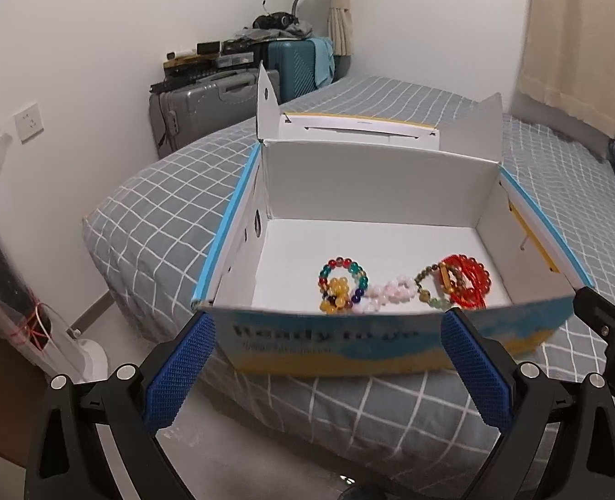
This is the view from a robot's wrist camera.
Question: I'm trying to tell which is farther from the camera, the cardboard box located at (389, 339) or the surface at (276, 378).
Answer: surface at (276, 378)

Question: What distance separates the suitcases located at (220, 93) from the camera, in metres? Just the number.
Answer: 0.741

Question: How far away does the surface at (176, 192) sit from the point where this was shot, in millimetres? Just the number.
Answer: 447

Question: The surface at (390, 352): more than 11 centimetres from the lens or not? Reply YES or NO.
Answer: YES.

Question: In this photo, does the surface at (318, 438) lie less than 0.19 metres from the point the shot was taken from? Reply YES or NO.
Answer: NO.

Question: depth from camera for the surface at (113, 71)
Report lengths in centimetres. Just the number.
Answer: 59.5

